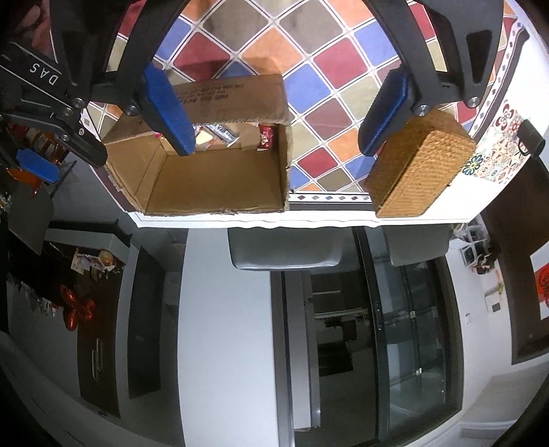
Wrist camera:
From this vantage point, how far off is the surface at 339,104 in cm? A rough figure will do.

The surface at 339,104 is at a depth of 31 cm.

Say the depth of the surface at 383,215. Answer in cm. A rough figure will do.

The scene depth at the surface at 383,215 is 44 cm.

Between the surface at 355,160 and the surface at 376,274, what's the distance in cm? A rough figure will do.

distance from the surface at 355,160 to the surface at 376,274 is roughly 136 cm

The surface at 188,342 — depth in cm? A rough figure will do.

The distance between the lens and the surface at 188,342 is 103 cm.

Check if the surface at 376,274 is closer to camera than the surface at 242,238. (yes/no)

no

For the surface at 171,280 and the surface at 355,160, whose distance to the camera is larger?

Given the surface at 171,280 and the surface at 355,160, the farther one from the lens is the surface at 171,280.

